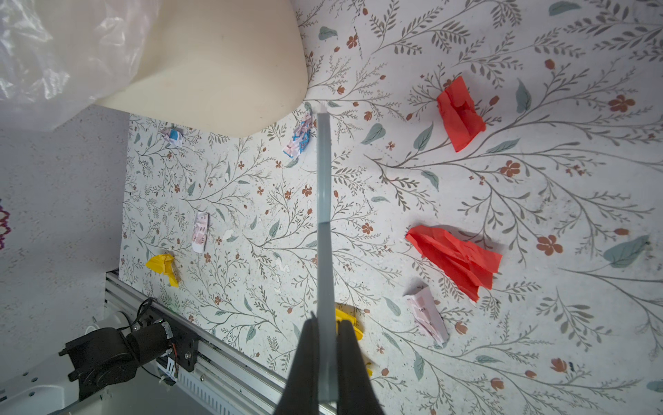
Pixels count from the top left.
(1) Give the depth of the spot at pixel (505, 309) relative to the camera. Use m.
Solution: 0.236 m
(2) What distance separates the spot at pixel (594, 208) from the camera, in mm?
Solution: 207 mm
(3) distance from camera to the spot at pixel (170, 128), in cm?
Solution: 51.4 cm
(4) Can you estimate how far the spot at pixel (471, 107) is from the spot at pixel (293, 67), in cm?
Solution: 21.5 cm
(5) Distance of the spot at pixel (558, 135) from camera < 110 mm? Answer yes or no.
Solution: no
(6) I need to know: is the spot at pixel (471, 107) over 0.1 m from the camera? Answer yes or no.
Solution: yes
